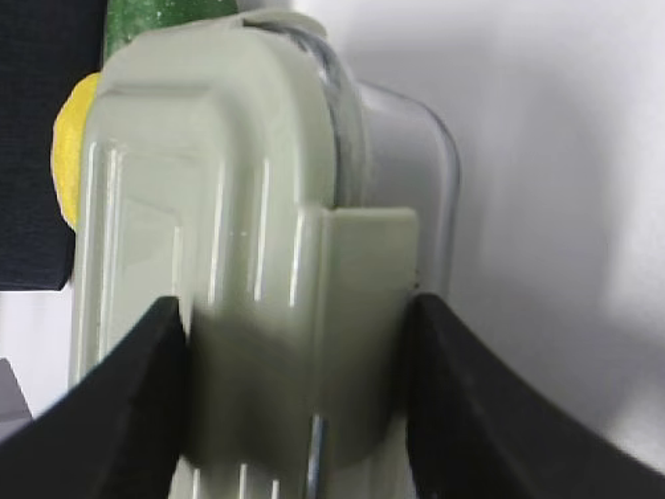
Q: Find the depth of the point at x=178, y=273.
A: 11.8cm.
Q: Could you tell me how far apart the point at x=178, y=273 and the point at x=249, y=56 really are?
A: 4.2cm.
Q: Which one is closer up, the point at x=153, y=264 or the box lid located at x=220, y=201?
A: The box lid located at x=220, y=201.
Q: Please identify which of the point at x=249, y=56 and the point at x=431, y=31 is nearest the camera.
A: The point at x=249, y=56.
